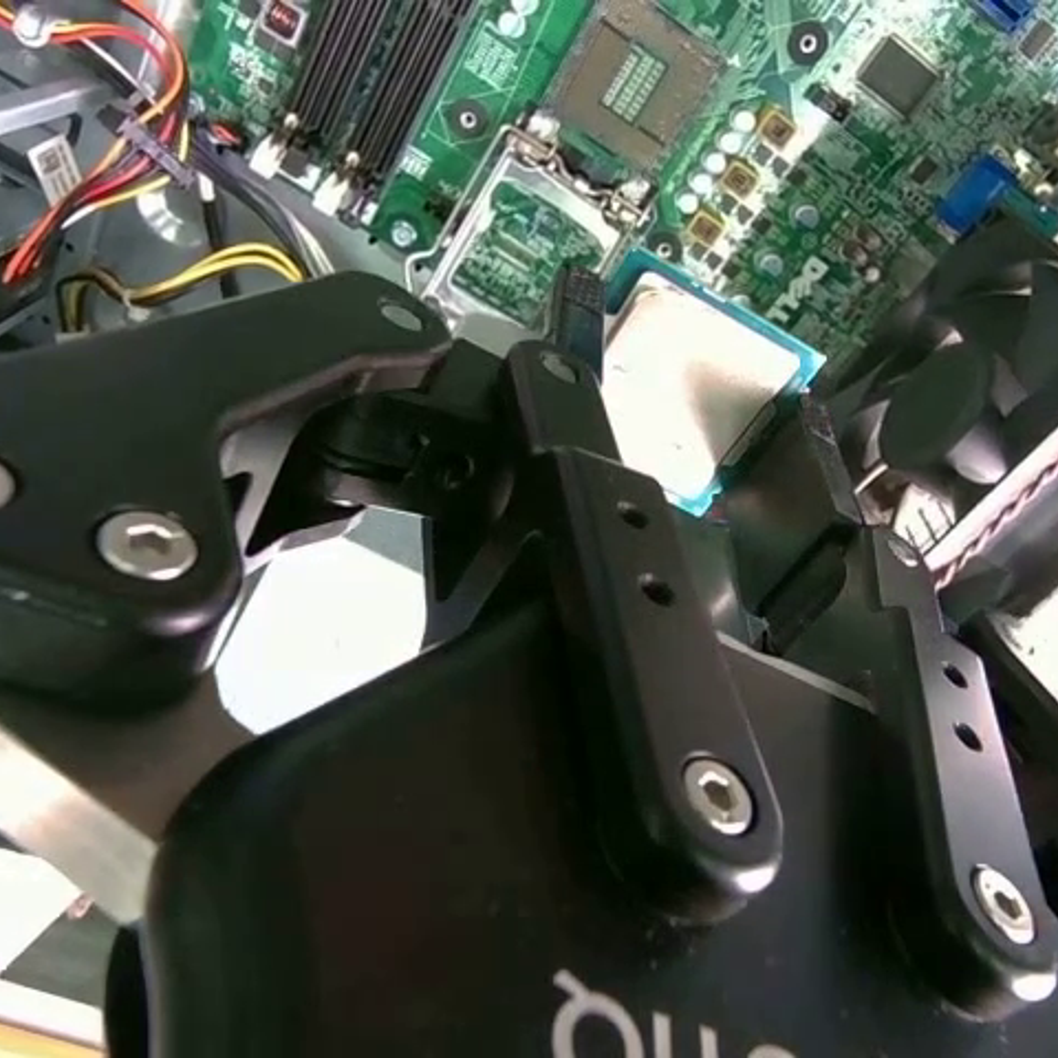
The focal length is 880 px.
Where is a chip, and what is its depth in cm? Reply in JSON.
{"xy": [895, 71], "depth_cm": 26.3}
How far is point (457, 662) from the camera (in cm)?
7.6
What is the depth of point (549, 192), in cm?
27.8
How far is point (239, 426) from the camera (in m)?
0.083
